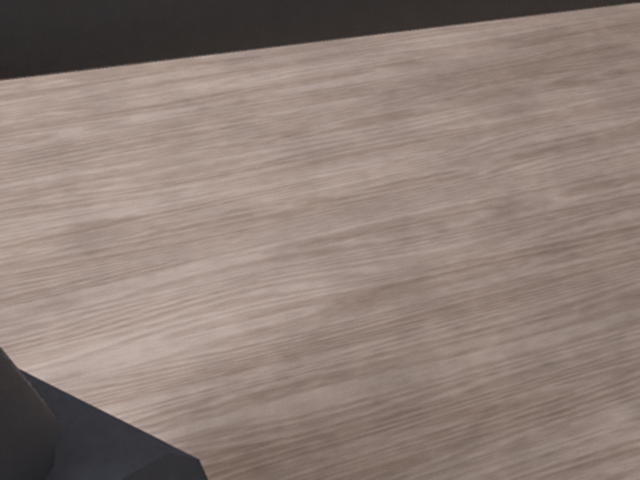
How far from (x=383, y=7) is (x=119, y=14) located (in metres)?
0.064

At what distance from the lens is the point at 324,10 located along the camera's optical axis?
198mm

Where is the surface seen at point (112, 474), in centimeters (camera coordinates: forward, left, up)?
(26.5, 5.8, -6.5)

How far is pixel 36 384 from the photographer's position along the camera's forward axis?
31.0 cm

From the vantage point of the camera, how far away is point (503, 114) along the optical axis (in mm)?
707

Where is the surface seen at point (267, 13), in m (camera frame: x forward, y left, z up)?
(0.190, 0.010, 0.045)

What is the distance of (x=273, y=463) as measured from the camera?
448 millimetres

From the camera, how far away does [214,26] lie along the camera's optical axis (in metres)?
0.186

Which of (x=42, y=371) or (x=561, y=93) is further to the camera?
(x=561, y=93)

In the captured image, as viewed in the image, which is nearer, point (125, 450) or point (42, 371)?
point (125, 450)

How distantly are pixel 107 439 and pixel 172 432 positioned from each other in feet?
0.603

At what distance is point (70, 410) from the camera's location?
29.4 centimetres

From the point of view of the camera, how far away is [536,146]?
671 mm

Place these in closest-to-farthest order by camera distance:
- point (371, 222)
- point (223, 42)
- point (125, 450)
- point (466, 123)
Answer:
point (223, 42), point (125, 450), point (371, 222), point (466, 123)

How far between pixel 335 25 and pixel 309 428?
0.959 ft

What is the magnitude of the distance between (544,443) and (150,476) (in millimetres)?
241

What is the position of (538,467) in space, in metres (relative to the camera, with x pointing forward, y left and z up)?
(0.446, -0.102, -0.106)

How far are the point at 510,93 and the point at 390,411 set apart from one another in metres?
0.344

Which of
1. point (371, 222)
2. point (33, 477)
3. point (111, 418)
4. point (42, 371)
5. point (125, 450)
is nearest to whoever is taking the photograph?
point (33, 477)

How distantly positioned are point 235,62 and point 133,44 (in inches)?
23.72

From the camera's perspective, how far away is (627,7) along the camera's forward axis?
0.859m

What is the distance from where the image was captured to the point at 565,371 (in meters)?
0.496

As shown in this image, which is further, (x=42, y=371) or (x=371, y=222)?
(x=371, y=222)
